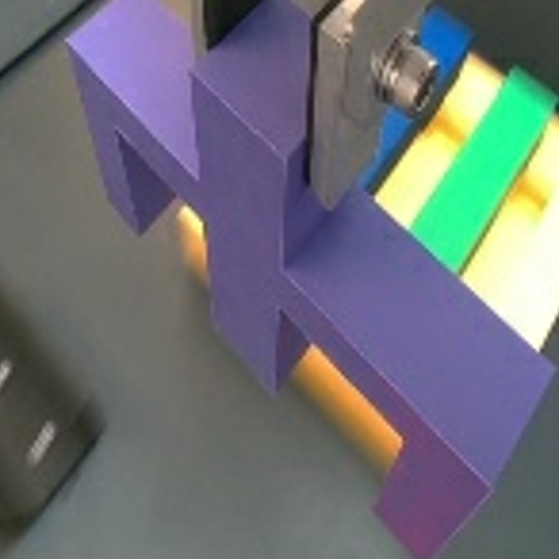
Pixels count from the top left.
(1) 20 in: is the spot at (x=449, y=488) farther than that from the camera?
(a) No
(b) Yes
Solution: a
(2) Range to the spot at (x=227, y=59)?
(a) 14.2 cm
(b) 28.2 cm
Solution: a
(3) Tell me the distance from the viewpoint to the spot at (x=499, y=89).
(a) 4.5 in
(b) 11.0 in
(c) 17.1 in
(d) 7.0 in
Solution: c
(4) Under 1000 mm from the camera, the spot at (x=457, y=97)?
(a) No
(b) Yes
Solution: b
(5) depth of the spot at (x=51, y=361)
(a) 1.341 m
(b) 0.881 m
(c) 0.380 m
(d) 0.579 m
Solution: c
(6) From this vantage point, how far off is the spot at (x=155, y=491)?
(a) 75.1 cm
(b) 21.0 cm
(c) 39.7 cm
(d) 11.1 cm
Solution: c
